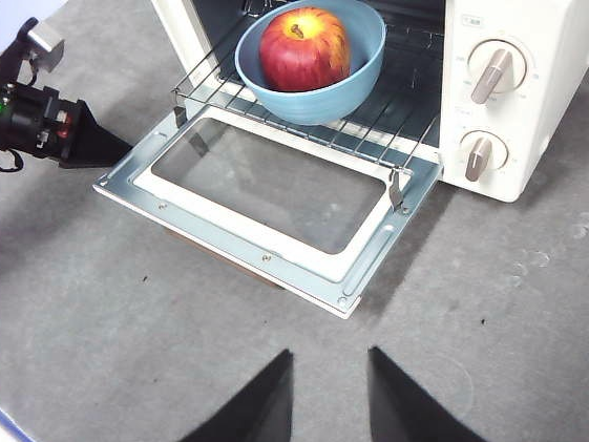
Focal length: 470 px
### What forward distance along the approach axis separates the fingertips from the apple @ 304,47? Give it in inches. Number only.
11.0

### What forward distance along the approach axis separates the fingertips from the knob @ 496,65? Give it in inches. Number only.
7.8

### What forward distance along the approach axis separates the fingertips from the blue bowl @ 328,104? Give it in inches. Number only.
10.7

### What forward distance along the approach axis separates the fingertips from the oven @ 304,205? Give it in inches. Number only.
13.5

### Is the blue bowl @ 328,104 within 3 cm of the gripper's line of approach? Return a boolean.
False

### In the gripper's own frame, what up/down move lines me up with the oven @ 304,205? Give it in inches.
2.1 down

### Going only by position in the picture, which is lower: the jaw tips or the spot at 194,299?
The jaw tips

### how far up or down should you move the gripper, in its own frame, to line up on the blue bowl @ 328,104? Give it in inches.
1.8 up

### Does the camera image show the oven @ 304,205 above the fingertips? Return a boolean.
True

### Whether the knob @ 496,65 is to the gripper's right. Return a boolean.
True

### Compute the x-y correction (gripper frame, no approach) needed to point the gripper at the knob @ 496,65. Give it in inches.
3.9 right / 2.9 up

